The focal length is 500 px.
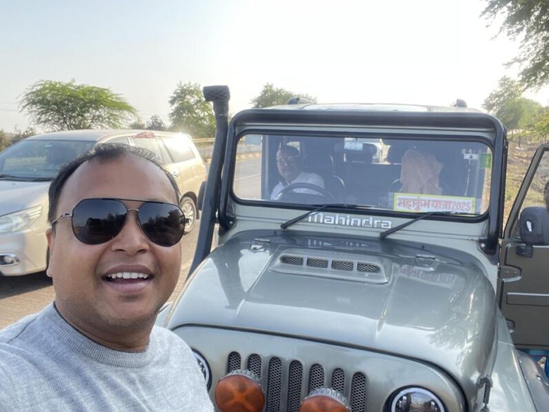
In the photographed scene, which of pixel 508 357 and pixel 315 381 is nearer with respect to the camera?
pixel 315 381

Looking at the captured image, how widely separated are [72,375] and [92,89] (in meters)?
24.9

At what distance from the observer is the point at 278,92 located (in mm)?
39432

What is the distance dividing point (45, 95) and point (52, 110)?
73 centimetres

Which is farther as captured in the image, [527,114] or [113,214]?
[527,114]

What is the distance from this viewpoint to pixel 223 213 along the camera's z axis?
301 centimetres

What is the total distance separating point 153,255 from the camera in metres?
1.13

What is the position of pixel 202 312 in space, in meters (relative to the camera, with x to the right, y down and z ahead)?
(-0.29, 0.43, 2.00)

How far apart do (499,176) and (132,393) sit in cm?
219

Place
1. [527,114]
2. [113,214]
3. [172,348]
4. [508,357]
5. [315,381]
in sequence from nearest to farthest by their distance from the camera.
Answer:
[113,214], [172,348], [315,381], [508,357], [527,114]

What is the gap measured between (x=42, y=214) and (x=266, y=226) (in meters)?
3.20

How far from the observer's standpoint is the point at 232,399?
175cm

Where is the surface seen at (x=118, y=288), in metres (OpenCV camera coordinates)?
(-0.33, 0.17, 1.06)

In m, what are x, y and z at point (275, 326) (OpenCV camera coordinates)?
(0.00, 0.45, 1.87)

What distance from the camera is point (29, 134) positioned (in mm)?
23173

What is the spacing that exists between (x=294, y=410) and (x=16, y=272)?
4076 millimetres

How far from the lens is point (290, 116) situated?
2873 millimetres

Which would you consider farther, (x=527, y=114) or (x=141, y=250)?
(x=527, y=114)

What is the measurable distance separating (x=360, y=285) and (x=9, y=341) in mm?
1498

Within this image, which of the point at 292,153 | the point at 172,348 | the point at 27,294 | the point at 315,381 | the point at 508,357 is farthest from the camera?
the point at 27,294

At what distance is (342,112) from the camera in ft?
8.96

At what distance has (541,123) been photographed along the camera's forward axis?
31.9ft

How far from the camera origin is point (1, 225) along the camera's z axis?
4933 millimetres
